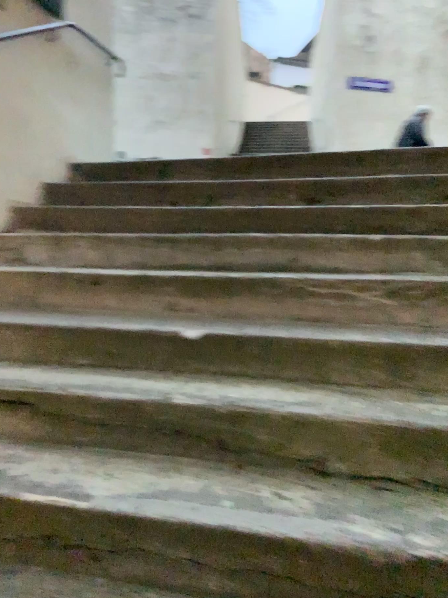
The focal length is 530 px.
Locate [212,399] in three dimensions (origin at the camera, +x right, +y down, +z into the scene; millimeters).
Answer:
(-32, 273, 1440)

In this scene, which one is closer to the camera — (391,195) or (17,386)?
(17,386)

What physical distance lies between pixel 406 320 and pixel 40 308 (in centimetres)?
137

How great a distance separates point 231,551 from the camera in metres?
1.08

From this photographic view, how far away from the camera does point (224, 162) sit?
9.95 ft

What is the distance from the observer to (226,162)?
9.94 ft

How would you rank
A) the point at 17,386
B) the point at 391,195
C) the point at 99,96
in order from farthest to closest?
1. the point at 99,96
2. the point at 391,195
3. the point at 17,386

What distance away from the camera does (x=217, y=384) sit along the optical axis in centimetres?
157

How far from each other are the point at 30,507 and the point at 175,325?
73 cm

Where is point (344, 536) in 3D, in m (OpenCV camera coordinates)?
(0.24, 0.47, 1.04)

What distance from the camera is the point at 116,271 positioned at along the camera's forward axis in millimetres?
2093

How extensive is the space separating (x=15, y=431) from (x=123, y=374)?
34 centimetres

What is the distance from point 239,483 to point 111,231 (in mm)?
1691

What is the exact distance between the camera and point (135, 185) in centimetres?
305

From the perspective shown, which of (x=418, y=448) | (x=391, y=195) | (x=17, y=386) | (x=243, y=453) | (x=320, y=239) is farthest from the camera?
(x=391, y=195)

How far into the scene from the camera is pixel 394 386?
60.4 inches

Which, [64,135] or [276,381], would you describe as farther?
[64,135]

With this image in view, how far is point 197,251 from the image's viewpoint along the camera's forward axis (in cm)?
229

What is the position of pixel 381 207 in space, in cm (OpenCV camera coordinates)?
(75, -43, 250)

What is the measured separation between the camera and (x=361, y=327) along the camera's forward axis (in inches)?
67.4

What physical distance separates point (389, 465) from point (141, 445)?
64 cm

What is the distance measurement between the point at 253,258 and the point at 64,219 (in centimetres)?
121

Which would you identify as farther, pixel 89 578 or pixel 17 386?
pixel 17 386
